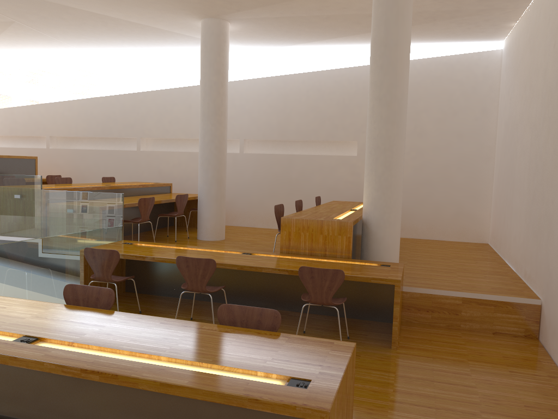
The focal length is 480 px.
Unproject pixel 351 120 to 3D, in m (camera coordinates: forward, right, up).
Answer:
(8.44, 1.27, 1.55)

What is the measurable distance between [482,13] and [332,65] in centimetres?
292

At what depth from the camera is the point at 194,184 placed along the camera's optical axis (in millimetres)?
9384

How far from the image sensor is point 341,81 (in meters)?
8.44

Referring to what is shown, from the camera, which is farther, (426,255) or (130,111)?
(130,111)

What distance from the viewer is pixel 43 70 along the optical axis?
33.8 feet

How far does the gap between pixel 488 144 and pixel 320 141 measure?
2831 mm

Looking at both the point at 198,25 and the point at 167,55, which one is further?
the point at 167,55

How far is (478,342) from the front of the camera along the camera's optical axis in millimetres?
4329

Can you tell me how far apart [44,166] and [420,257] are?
26.5 ft

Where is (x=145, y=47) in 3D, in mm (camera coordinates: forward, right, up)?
(8975, -2474, 3001)

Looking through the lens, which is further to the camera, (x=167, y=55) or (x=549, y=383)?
(x=167, y=55)

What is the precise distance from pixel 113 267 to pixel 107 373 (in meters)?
2.58

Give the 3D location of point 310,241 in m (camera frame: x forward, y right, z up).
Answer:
(5.04, 0.33, -0.34)

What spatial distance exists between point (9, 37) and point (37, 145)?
2546 mm

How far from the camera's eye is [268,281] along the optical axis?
515cm

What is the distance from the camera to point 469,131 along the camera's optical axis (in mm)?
7915

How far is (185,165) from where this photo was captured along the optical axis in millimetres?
9405

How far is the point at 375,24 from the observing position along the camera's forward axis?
17.0 feet

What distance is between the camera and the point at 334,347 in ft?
8.05

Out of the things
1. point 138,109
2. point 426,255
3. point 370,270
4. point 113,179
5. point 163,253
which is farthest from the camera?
point 138,109

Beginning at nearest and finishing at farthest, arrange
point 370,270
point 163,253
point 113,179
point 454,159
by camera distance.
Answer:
point 370,270 < point 163,253 < point 454,159 < point 113,179

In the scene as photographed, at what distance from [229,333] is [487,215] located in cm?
651
